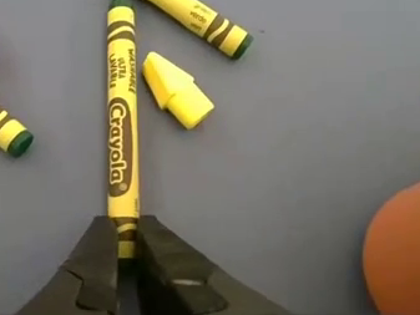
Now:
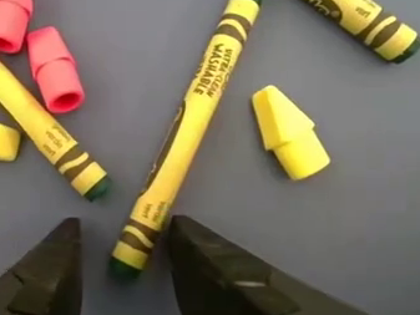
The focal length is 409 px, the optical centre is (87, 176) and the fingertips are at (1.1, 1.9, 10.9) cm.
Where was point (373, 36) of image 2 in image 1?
[214, 36]
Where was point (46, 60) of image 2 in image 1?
out of view
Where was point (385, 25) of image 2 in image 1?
[221, 27]
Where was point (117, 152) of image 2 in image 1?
[34, 114]
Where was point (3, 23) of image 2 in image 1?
out of view
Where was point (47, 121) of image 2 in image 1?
out of view
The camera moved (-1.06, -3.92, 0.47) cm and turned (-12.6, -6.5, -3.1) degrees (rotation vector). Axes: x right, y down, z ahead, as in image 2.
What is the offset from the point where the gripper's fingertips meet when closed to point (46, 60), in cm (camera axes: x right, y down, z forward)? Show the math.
Match in image 1: out of view, so can't triangulate
Depth ≈ 10.4 cm
Right of the camera = (x - centre x) · depth / focal length = (46 - 87) · 10.4 / 409 = -1.0 cm
Down from the camera = (y - centre y) · depth / focal length = (60 - 176) · 10.4 / 409 = -2.9 cm
Offset = (right, down, depth) - fingertips = (-1.0, -2.9, 10.4) - (1.1, 1.9, 10.9) = (-2.1, -4.8, -0.5) cm
If I closed now, would that point be between the fingertips? no
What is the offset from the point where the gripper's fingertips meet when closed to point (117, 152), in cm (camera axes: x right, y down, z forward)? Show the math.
Match in image 1: (34, 114)
Lens distortion: small
Corrected for the turn = (34, 114) rotated by (12.6, 6.5, 3.1) degrees = (85, 16)
Shift in y = 16 - 152 = -136 px
Pixels from centre = 16 - 176 = -160 px
Depth = (focal length · move down - pixels from centre · move ahead) / shift = (409 · (-3.92) - (-160) · 0.47) / (-136) = (-1603.28 - (-75.2)) / (-136) = -1528.08 / (-136) = 11.2 cm
Right of the camera = (x - centre x) · depth / focal length = (117 - 87) · 11.2 / 409 = 0.8 cm
Down from the camera = (y - centre y) · depth / focal length = (152 - 176) · 11.2 / 409 = -0.7 cm
Offset = (right, down, depth) - fingertips = (0.8, -0.7, 11.2) - (1.1, 1.9, 10.9) = (-0.3, -2.6, 0.3) cm
If I closed now, would that point be between the fingertips? no
